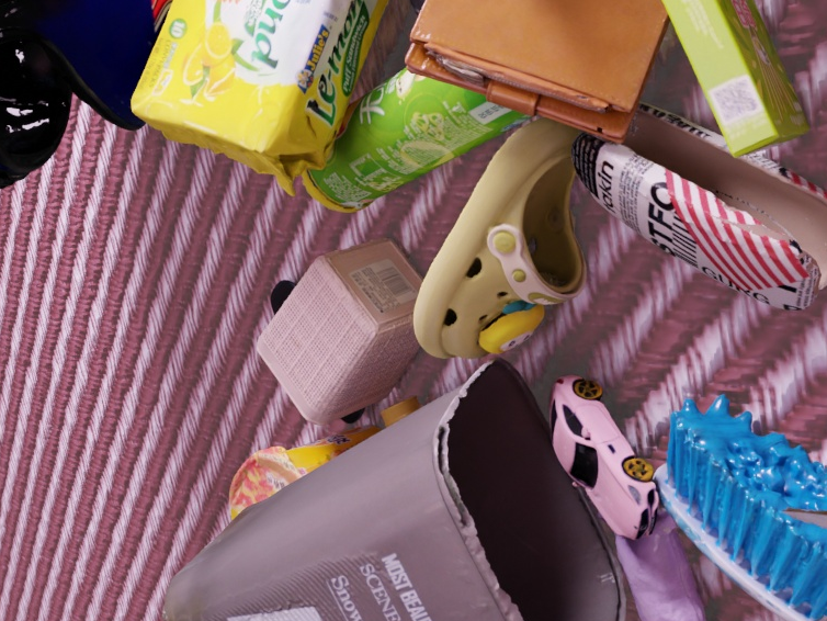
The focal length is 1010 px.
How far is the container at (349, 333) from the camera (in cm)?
76.3
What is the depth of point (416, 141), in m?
0.631
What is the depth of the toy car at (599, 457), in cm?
64.6
